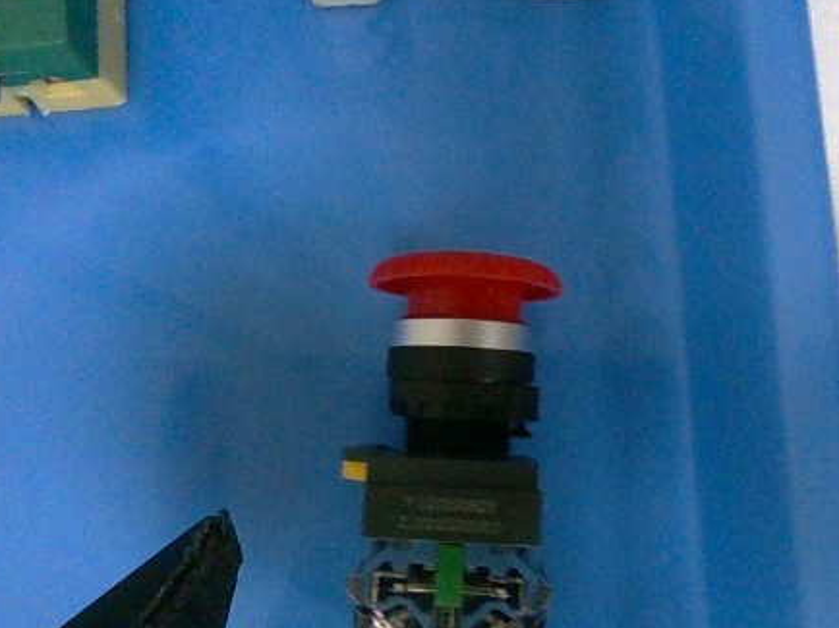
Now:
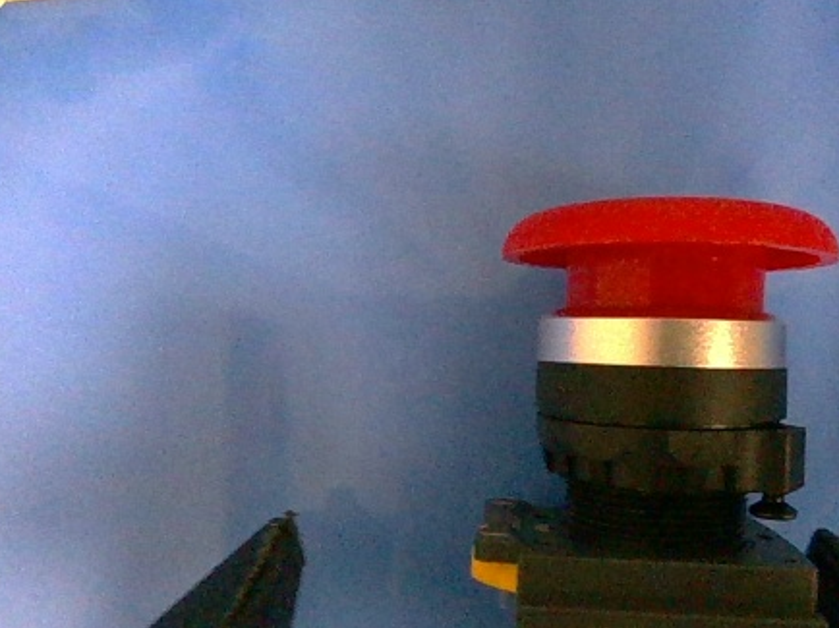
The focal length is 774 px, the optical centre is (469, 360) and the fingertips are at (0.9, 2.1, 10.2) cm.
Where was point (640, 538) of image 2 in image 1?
[443, 452]
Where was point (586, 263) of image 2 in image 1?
[417, 289]
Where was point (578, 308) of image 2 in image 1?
[412, 314]
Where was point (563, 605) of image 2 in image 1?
[392, 484]
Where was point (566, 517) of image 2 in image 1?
[403, 445]
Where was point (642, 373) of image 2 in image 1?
[445, 350]
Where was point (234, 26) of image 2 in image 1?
[204, 135]
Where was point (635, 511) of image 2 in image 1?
[439, 434]
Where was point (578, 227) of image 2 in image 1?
[413, 266]
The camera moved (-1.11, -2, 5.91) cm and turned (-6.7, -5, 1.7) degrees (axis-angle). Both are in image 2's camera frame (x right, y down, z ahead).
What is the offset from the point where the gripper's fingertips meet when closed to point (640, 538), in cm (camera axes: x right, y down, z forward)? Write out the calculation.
Match in image 1: (443, 452)
Lens distortion: small
Corrected for the turn = (443, 452) rotated by (6.7, 5, -1.7) degrees = (512, 361)
Shift in y = 361 - 538 = -177 px
Pixels from centre = 361 - 360 = 1 px
Depth = (focal length * move down - pixels from centre * move ahead) / shift = (774 * (-2) - 1 * 5.91) / (-177) = (-1548 - 5.91) / (-177) = -1553.91 / (-177) = 8.8 cm
Right of the camera = (x - centre x) * depth / focal length = (640 - 469) * 8.8 / 774 = 1.9 cm
Down from the camera = (y - centre y) * depth / focal length = (538 - 360) * 8.8 / 774 = 2.0 cm
From the fingertips = (right, down, depth) - fingertips = (1.9, 2.0, 8.8) - (0.9, 2.1, 10.2) = (1.0, -0.1, -1.4) cm
Would closing now pinch that exact spot? yes
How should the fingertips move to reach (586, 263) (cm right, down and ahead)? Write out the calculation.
Match in image 1: (417, 289)
Lens distortion: small
Corrected for the turn = (417, 289) rotated by (6.7, 5, -1.7) degrees = (481, 197)
Shift in x = 481 - 586 = -105 px
Pixels from centre = 481 - 469 = 12 px
Depth = (focal length * move right - pixels from centre * move ahead) / shift = (774 * (-1.11) - 12 * 5.91) / (-105) = (-859.14 - 70.92) / (-105) = -930.06 / (-105) = 8.9 cm
Right of the camera = (x - centre x) * depth / focal length = (586 - 469) * 8.9 / 774 = 1.3 cm
Down from the camera = (y - centre y) * depth / focal length = (263 - 360) * 8.9 / 774 = -1.1 cm
From the fingertips = (right, down, depth) - fingertips = (1.3, -1.1, 8.9) - (0.9, 2.1, 10.2) = (0.4, -3.2, -1.3) cm
Would closing now pinch that exact spot? no
